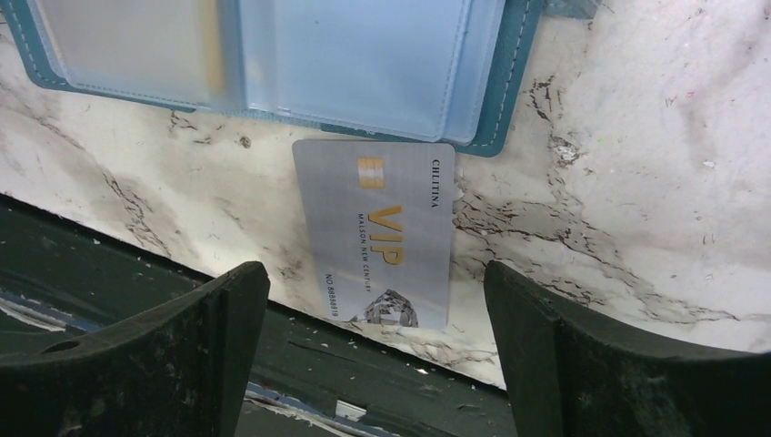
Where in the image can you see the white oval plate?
I can't tell, because I don't see any white oval plate.
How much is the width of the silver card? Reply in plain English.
Around 5.6 cm across.
